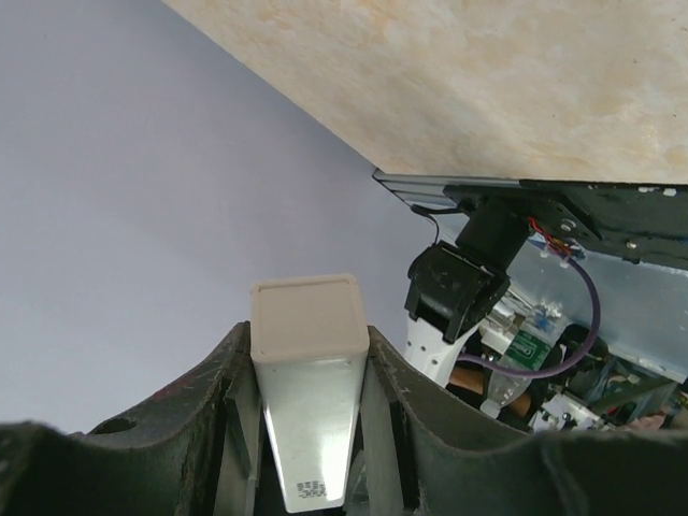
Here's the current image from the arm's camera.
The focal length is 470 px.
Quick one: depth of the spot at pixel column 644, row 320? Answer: Around 0.597 m.
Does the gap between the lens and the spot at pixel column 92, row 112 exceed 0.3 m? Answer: Yes.
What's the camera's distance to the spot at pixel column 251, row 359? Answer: Around 0.106 m.
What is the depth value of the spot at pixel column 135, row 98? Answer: Around 0.646 m.
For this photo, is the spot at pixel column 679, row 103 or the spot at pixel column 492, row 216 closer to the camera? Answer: The spot at pixel column 679, row 103.
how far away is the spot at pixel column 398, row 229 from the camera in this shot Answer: Around 0.817 m.
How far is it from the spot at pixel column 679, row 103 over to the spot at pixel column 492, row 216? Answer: Around 0.252 m.
